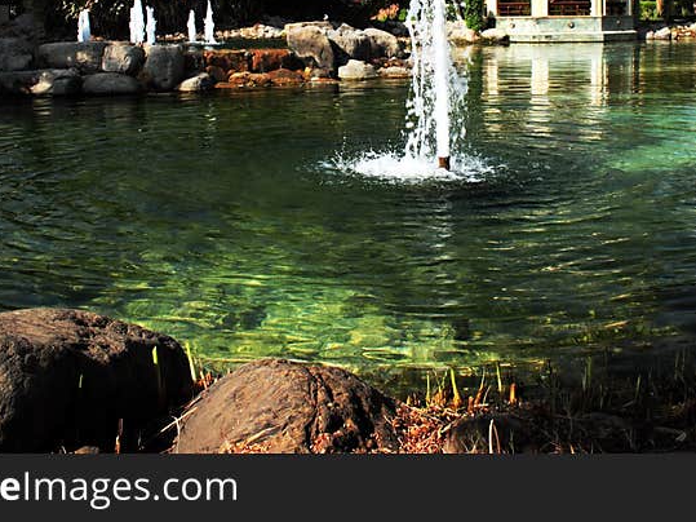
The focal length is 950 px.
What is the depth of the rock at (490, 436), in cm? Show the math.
Endpoints: (445, 433), (539, 433)
Physical size ~ 32.8 cm
Apparent size = 539 - 445 = 94 px
Distance from the camera = focal length * physical size / apparent size = 950 * 32.8 / 94 = 331.5 cm
